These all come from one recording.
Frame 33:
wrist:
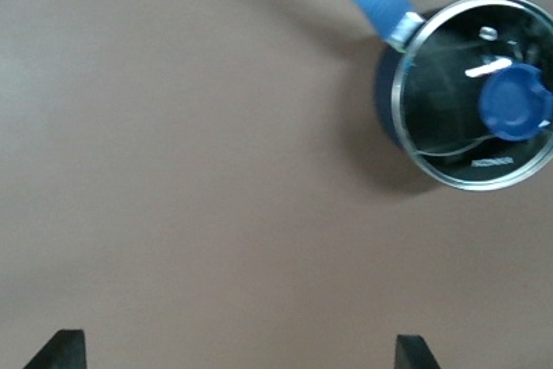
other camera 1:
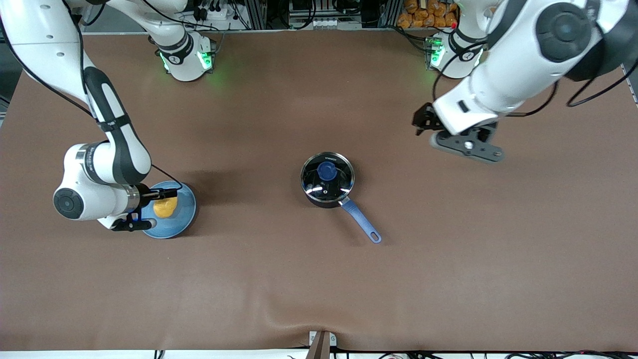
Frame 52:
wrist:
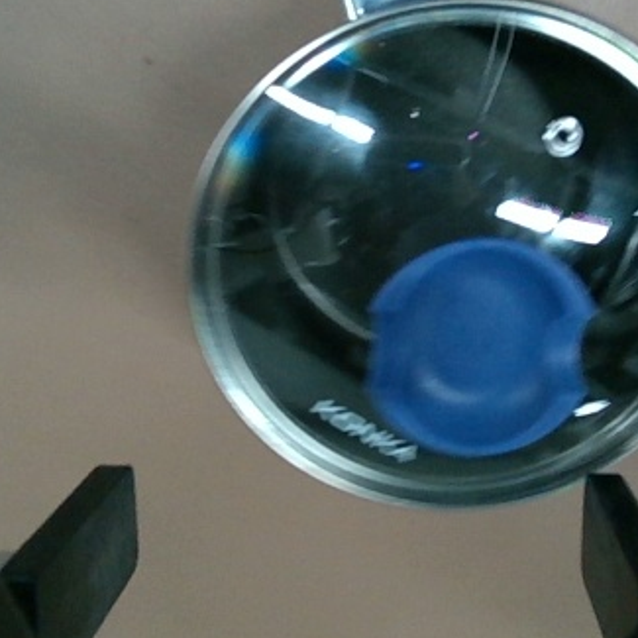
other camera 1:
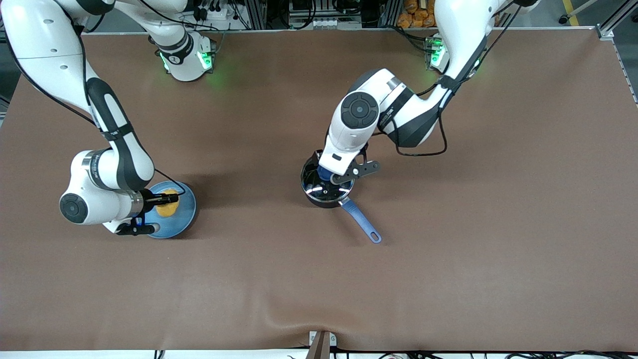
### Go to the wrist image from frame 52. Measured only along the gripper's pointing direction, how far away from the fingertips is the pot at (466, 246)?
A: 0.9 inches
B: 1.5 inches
B: 1.5 inches

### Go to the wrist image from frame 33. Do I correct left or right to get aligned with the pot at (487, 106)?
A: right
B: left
A: right

